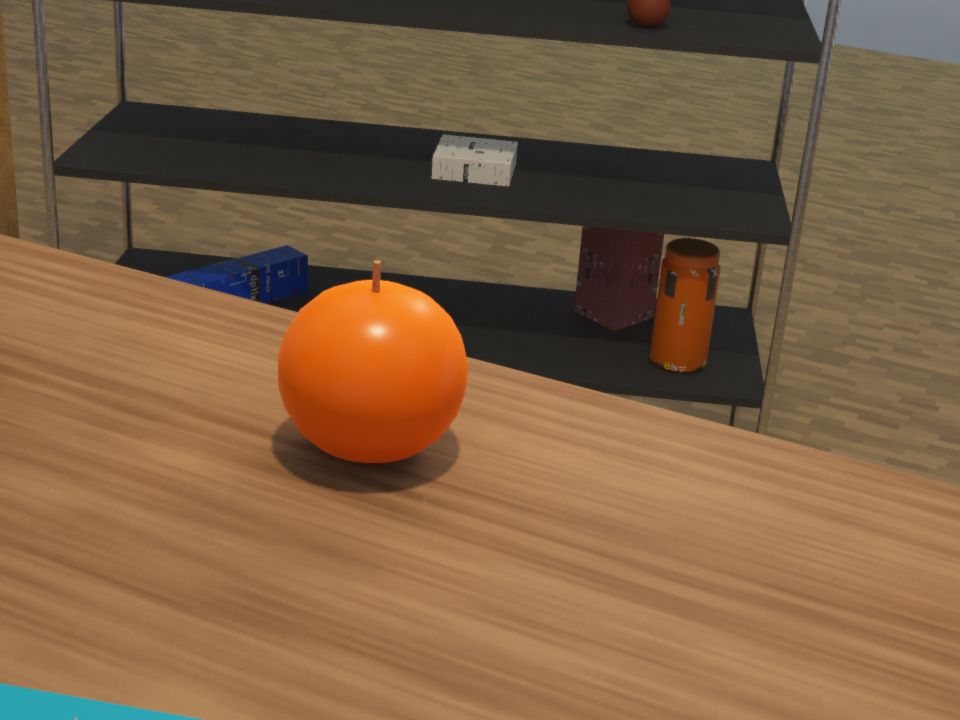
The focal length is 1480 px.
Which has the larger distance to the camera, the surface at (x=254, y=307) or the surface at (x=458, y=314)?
the surface at (x=458, y=314)
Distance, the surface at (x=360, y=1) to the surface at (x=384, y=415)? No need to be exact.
44 inches
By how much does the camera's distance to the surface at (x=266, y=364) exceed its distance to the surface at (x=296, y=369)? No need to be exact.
3 inches
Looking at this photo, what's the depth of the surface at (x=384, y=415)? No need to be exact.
18 inches
